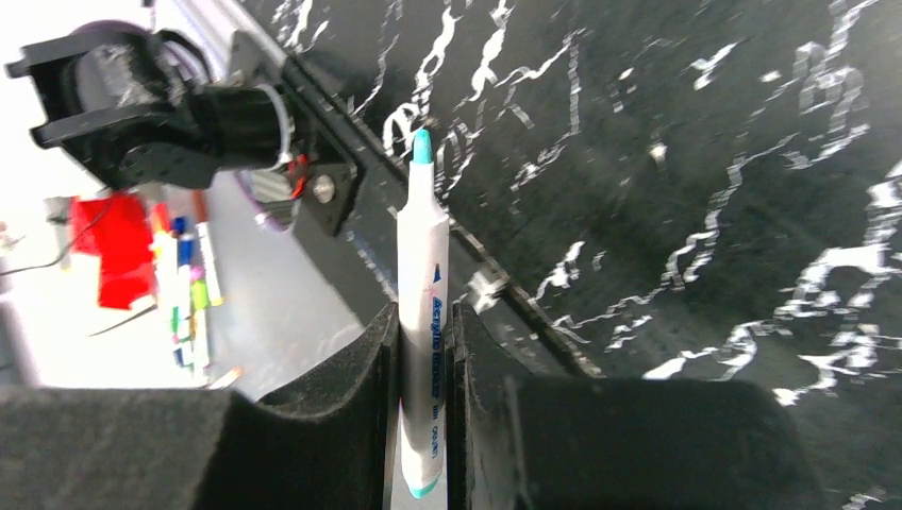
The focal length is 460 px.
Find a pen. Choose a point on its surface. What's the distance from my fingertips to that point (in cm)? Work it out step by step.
Where the fingertips would meet: pixel (425, 313), depth ~ 14.9 cm
Pen: pixel (421, 217), depth ~ 11.2 cm
Ahead = object depth - fingertip depth = 11.2 - 14.9 = -3.7 cm
Right of the fingertips ~ 0.1 cm
Down from the fingertips ~ -2.7 cm
Distance = sqrt(ahead**2 + right**2 + down**2) = sqrt((-3.7)**2 + 0.1**2 + (-2.7)**2) = 4.6 cm
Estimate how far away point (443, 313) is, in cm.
12.0
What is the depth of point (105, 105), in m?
0.248
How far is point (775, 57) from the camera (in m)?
0.153
